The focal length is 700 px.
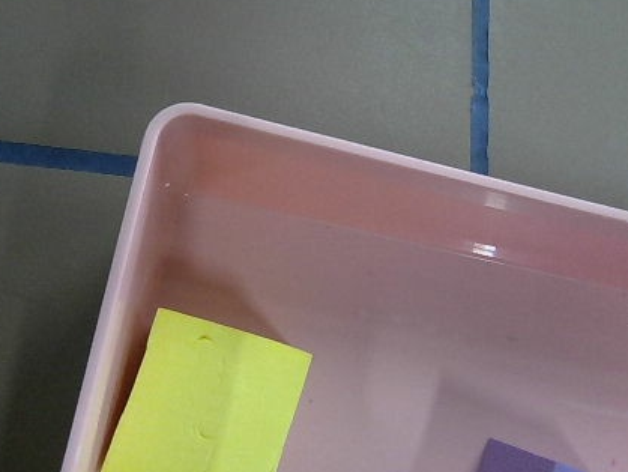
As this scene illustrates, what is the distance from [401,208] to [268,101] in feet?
0.310

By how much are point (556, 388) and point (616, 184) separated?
0.113 m

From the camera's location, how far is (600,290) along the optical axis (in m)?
0.360

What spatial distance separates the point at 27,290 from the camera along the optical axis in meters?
0.310

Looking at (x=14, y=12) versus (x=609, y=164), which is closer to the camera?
(x=14, y=12)

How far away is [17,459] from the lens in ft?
0.988

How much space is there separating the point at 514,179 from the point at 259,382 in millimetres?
179

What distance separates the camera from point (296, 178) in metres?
0.278

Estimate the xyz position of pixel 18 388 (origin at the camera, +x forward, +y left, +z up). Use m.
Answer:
(0.305, 0.127, -0.065)

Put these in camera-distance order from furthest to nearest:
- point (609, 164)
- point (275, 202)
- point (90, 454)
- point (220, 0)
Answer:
point (609, 164) > point (220, 0) > point (275, 202) > point (90, 454)

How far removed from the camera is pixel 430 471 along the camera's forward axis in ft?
1.088

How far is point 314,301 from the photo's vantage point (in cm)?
33.1

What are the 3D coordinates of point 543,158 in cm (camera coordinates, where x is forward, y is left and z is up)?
(36.5, -12.0, 4.1)

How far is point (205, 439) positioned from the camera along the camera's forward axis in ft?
0.835

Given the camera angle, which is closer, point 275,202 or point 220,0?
point 275,202

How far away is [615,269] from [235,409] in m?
0.189

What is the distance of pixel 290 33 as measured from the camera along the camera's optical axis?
1.143ft

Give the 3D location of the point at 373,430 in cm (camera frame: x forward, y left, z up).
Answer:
(32.9, -2.7, -9.0)

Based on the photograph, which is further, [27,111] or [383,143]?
[383,143]

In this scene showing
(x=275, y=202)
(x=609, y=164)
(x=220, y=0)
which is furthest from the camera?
(x=609, y=164)

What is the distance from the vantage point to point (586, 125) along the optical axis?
373 mm

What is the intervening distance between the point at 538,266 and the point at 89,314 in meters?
0.215

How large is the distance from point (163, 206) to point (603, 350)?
23.0 centimetres
